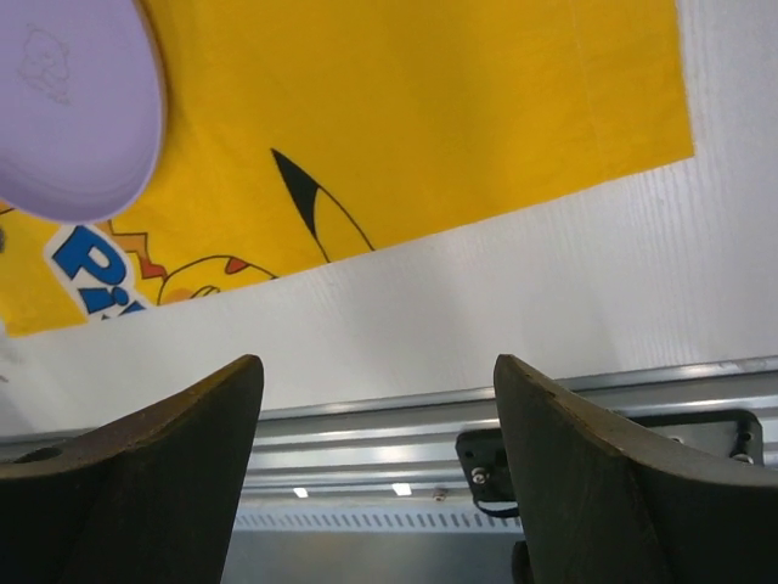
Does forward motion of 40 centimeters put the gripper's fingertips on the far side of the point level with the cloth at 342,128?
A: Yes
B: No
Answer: A
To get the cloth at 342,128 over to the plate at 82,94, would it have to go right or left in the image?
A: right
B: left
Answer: B
